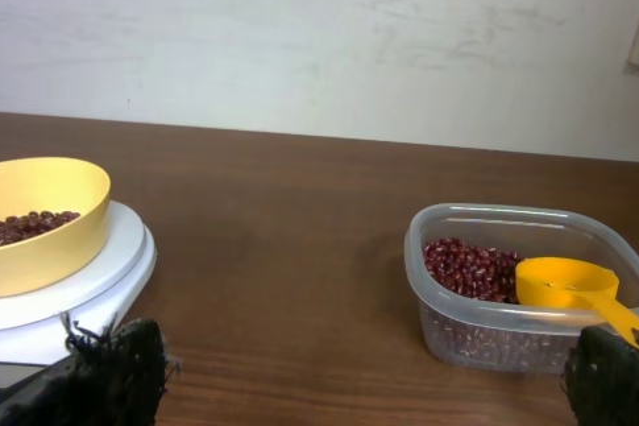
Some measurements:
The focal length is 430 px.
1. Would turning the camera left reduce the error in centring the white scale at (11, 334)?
Yes
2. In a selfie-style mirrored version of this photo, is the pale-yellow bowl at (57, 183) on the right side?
Yes
